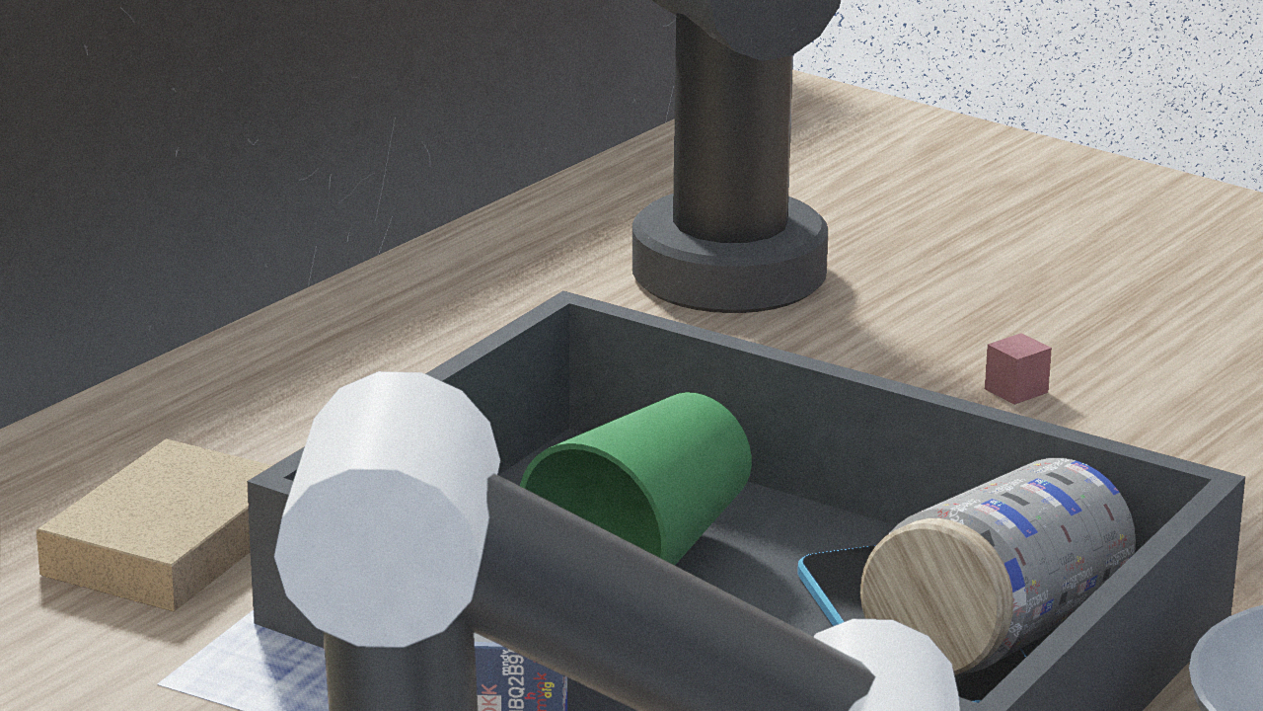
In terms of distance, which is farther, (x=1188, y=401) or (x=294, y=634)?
(x=1188, y=401)

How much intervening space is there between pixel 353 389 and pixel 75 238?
3.046 ft

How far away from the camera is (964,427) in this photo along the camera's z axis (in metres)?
1.508

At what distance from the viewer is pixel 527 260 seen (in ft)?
6.092

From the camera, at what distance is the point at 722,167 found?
1.774m

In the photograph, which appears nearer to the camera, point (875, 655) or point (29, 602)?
point (875, 655)

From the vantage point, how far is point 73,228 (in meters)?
1.777

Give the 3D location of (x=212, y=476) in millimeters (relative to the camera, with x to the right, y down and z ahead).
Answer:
(-207, 60, 1544)

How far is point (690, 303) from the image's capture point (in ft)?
5.870

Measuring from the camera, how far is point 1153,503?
1464 millimetres

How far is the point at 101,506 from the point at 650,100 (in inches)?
30.78

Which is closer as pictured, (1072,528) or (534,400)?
(1072,528)

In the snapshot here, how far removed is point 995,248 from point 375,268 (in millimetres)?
372

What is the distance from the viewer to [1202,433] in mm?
1656

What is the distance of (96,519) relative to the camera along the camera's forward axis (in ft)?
4.926

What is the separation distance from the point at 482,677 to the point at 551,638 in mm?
419

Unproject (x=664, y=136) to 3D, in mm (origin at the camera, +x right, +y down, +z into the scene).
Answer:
(22, -143, 2044)
